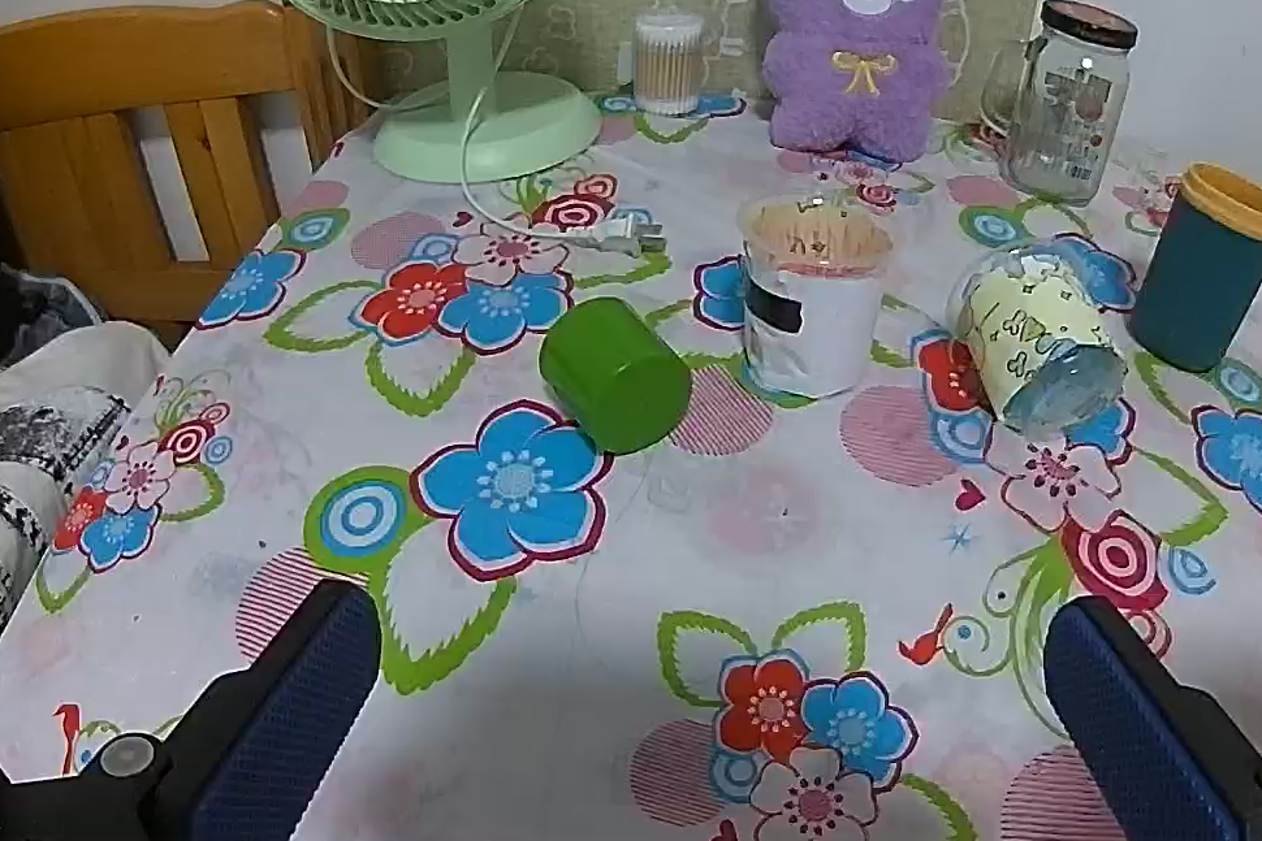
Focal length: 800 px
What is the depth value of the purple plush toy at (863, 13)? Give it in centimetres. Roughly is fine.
52 cm
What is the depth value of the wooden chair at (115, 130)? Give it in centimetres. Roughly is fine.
63 cm
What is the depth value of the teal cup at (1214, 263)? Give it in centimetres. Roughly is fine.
36 cm
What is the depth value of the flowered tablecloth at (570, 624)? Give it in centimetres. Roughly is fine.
28 cm
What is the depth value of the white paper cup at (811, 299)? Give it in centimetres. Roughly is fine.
34 cm
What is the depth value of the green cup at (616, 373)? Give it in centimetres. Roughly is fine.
31 cm
